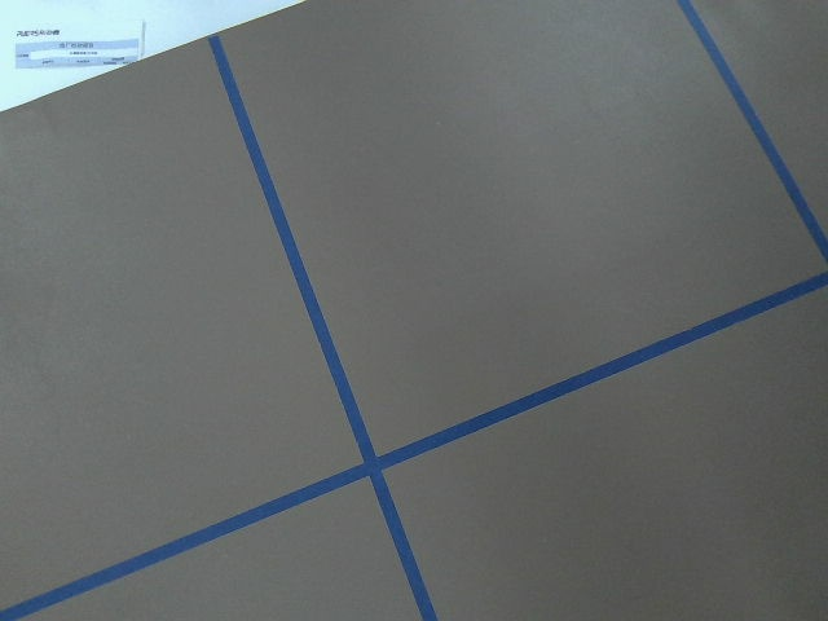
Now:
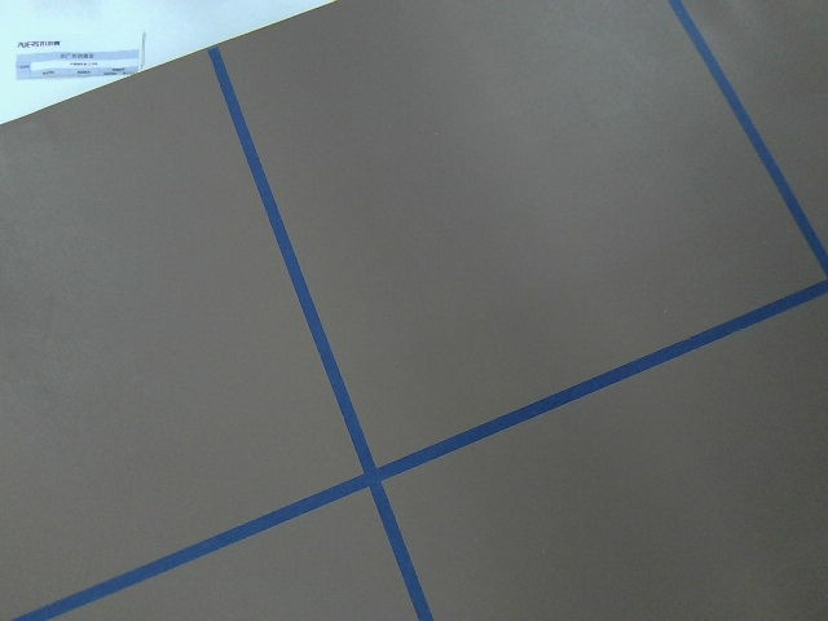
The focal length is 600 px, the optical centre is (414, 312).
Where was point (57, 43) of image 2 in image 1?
[56, 32]
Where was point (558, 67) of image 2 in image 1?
[560, 57]
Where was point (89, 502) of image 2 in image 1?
[88, 491]
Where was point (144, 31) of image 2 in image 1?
[144, 21]
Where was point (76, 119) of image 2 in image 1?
[76, 107]
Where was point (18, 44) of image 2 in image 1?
[17, 33]
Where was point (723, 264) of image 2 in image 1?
[725, 254]
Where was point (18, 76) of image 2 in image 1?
[17, 65]
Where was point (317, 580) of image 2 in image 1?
[317, 569]
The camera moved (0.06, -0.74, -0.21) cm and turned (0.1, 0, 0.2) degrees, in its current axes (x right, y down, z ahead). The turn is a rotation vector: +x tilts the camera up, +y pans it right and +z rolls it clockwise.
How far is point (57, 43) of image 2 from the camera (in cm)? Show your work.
Match in image 1: (56, 32)
Lens distortion: small
With the camera's turn undone = (56, 32) rotated by (-0.1, 0, -0.2) degrees = (55, 35)
Shift in y = 35 - 43 = -8 px, too small to triangulate
Estimated depth ~ 64.9 cm
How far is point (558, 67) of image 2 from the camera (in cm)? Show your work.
Match in image 1: (560, 57)
Lens distortion: small
With the camera's turn undone = (560, 57) rotated by (-0.1, 0, -0.2) degrees = (559, 58)
Shift in y = 58 - 67 = -9 px, too small to triangulate
Estimated depth ~ 52.7 cm
